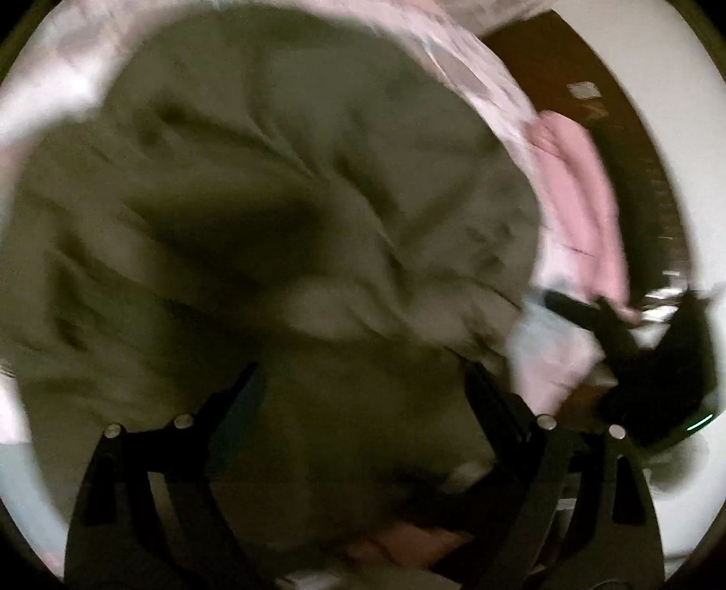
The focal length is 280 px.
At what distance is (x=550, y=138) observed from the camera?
0.632 m

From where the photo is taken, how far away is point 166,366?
165mm

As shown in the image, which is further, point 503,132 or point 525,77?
point 525,77

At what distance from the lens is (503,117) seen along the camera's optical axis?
671 millimetres

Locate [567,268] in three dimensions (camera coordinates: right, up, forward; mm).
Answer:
(599, 59, 659)

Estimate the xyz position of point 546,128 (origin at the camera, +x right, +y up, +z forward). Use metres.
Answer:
(0.583, 0.514, 0.640)

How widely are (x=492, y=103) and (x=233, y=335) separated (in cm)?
90.7

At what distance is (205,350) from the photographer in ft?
0.610

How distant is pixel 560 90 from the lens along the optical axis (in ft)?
2.752

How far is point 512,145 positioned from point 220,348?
82.5 cm

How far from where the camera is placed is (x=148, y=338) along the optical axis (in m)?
0.162

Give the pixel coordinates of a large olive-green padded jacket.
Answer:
(281, 217)

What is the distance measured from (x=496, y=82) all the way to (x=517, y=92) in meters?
0.308

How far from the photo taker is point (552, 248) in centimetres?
61.1

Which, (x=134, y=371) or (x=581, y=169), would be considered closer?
(x=134, y=371)

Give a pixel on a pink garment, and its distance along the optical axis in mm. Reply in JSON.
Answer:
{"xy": [576, 190], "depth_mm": 617}

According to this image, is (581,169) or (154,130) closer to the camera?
(154,130)

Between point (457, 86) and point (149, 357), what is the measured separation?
797 mm

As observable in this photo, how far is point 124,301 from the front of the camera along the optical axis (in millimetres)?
155
